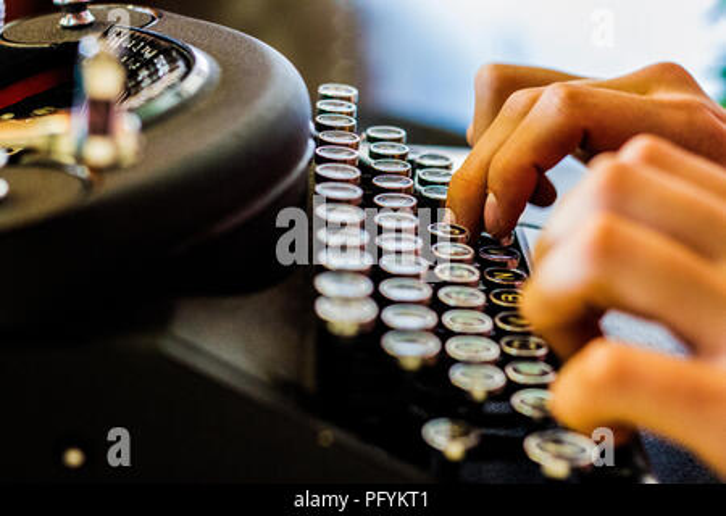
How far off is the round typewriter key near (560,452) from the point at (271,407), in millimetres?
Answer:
63 millimeters
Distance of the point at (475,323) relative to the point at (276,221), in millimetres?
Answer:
54 millimeters
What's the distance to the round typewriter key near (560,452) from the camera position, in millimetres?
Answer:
265 millimeters
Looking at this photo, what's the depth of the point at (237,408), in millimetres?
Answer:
252 millimeters
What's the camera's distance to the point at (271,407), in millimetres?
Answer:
253 millimeters
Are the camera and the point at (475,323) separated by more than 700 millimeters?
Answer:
nope
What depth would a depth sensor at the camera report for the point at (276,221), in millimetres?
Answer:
293 millimeters
